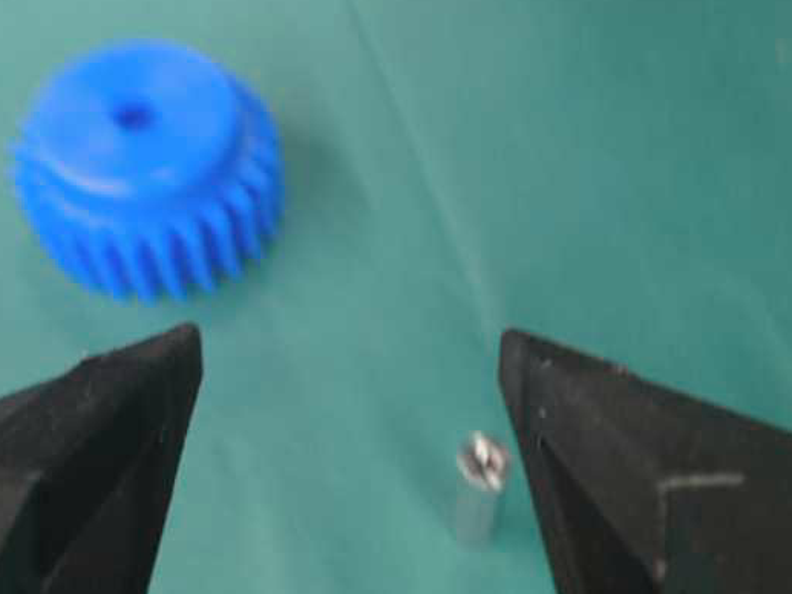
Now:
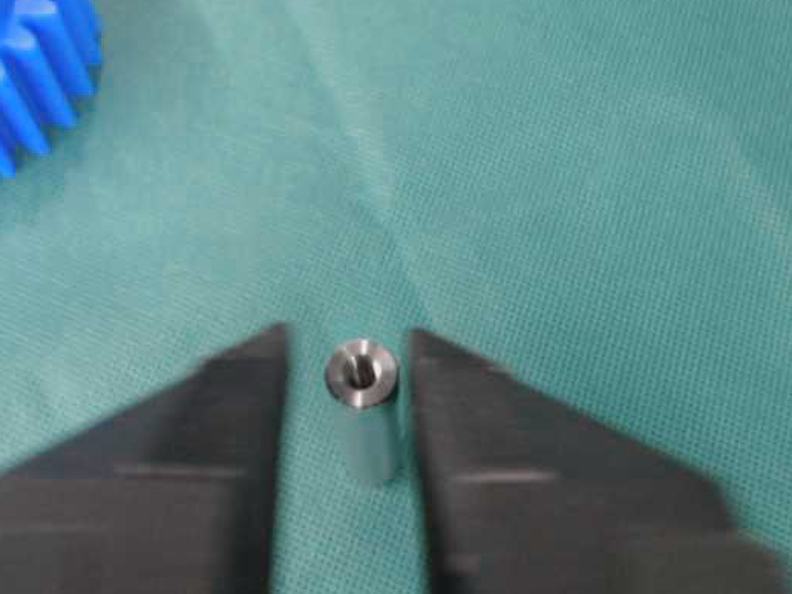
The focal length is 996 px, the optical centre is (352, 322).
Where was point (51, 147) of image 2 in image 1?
[243, 273]
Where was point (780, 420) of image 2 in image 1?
hidden
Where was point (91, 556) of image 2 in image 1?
on the gripper
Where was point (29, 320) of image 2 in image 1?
[220, 399]
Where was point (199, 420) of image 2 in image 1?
on the gripper
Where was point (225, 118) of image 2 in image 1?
[372, 258]
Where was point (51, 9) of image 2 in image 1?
[262, 177]
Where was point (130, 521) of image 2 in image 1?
on the gripper
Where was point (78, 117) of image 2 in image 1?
[265, 251]
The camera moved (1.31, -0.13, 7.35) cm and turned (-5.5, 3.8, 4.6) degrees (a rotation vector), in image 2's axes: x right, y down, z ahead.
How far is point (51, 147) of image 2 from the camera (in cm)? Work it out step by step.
In image 1: (243, 273)
Lens distortion: small
With the camera's turn undone = (243, 273) rotated by (5.5, -3.8, -4.6) degrees = (167, 187)
Parallax in x = 167 - 51 = 116 px
Pixels from centre = 167 - 352 = -185 px
Depth = (focal length * move right - pixels from centre * move ahead) / parallax = (996 * 1.31 - (-185) * 7.35) / 116 = (1304.76 - (-1359.75)) / 116 = 2664.51 / 116 = 23.0 cm
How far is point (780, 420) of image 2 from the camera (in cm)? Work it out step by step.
In image 1: hidden, so can't triangulate
Depth by eye ≈ 20.1 cm
